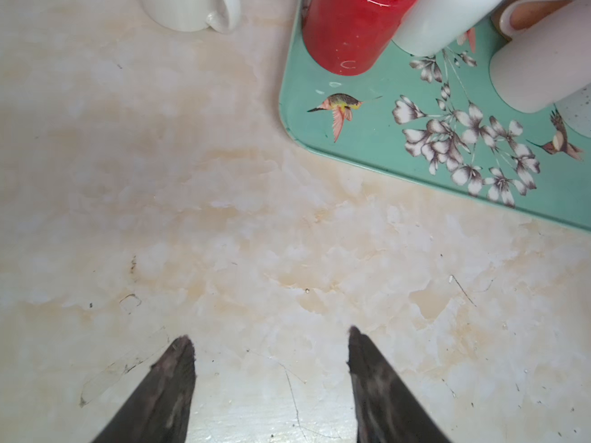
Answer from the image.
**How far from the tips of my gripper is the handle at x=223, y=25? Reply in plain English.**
Distance from the claw tips to the handle at x=223, y=25 is estimated at 26.8 cm.

